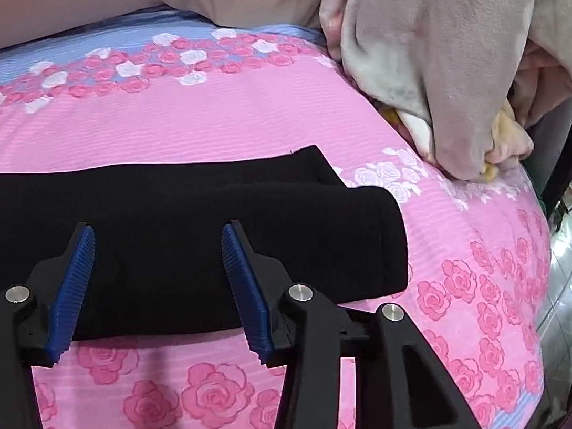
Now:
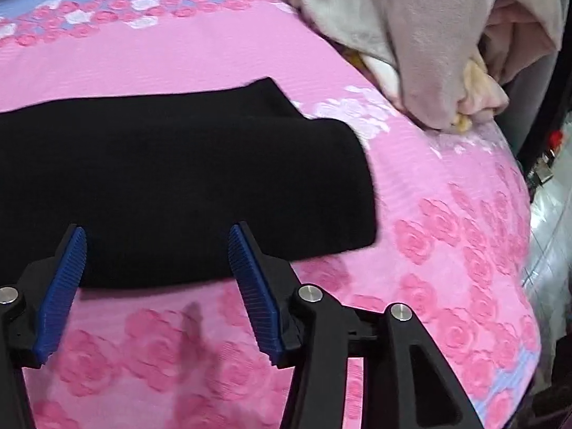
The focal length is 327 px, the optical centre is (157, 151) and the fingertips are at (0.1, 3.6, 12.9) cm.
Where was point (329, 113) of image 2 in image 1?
[366, 179]
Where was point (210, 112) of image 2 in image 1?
[258, 179]
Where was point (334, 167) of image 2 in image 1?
[366, 228]
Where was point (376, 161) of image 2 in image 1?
[407, 225]
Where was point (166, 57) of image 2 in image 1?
[216, 118]
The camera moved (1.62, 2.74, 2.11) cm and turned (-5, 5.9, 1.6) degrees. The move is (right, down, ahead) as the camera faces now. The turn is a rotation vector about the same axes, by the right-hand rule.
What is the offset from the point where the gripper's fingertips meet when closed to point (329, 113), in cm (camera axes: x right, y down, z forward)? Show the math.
In image 1: (366, 179)
Lens distortion: too large to triangulate
Depth by eye ≈ 23.7 cm
Right of the camera ≈ 13.9 cm
Down from the camera ≈ -3.1 cm
Offset = (right, down, depth) − fingertips = (13.9, -3.1, 23.7) − (0.1, 3.6, 12.9) = (13.8, -6.7, 10.8) cm
Would closing now pinch that exact spot? no
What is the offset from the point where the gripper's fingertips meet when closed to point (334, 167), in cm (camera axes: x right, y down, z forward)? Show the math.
In image 1: (366, 228)
Lens distortion: too large to triangulate
Depth by eye ≈ 15.9 cm
Right of the camera ≈ 9.6 cm
Down from the camera ≈ 0.9 cm
Offset = (right, down, depth) − fingertips = (9.6, 0.9, 15.9) − (0.1, 3.6, 12.9) = (9.5, -2.7, 3.0) cm
Would closing now pinch that exact spot? no
